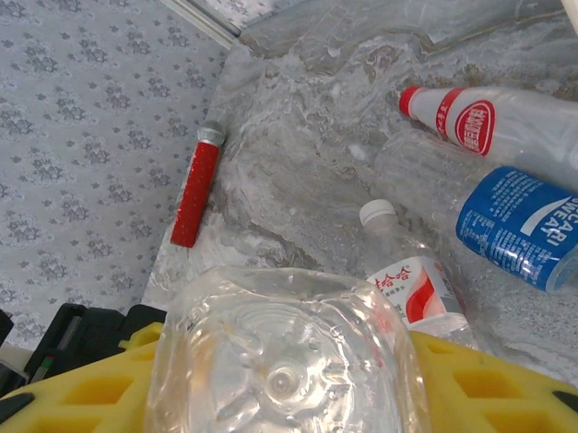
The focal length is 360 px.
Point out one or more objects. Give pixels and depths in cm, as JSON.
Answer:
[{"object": "blue-labelled bottle", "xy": [525, 222], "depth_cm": 22.1}, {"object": "red-capped bottle", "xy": [480, 121], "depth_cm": 26.9}]

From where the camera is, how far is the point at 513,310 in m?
0.265

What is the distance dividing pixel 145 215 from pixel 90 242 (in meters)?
0.116

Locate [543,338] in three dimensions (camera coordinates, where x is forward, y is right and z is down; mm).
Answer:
(248, 177, 85)

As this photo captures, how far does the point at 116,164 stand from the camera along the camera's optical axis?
0.709 m

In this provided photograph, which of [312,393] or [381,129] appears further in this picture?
[381,129]

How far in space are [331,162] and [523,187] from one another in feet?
0.795

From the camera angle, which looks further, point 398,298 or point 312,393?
point 398,298

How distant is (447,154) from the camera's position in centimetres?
33.8

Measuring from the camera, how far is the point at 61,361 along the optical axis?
0.536 ft

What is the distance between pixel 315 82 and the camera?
517 mm

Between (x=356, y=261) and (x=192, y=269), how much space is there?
336 millimetres

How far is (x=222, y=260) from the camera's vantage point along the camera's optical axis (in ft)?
1.832

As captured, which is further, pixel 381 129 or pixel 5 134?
pixel 5 134

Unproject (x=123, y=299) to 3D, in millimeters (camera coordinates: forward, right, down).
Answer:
(756, -349, 176)

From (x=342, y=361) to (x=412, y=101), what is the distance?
323 mm

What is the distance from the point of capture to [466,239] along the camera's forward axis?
10.10 inches

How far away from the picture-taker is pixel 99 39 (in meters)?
0.658
